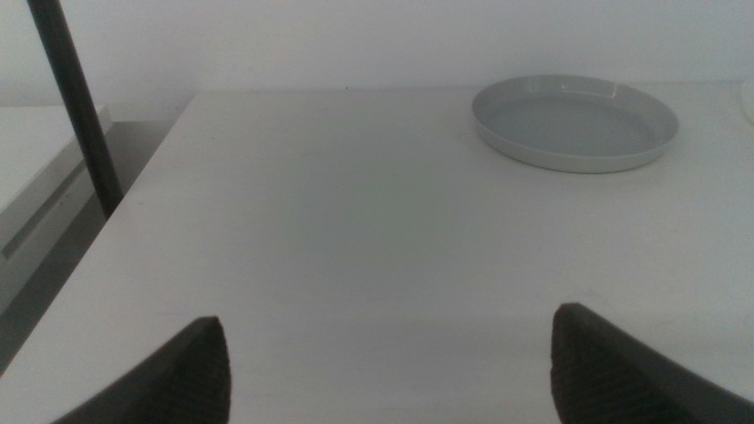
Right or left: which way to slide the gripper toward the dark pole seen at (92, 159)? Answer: left
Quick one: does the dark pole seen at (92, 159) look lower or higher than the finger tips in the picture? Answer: higher
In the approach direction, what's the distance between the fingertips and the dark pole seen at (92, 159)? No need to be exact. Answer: ~314 mm
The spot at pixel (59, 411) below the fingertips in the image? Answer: yes
